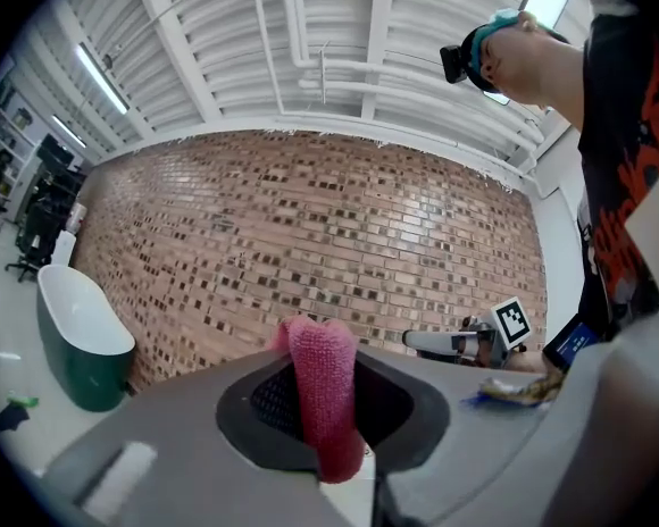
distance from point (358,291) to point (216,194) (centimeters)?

117.6 centimeters

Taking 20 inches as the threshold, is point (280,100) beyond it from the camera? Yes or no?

yes

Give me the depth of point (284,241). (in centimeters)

94.8 centimeters

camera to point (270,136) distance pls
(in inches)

48.1 inches

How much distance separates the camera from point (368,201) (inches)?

39.1 inches

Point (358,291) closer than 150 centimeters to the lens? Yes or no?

yes

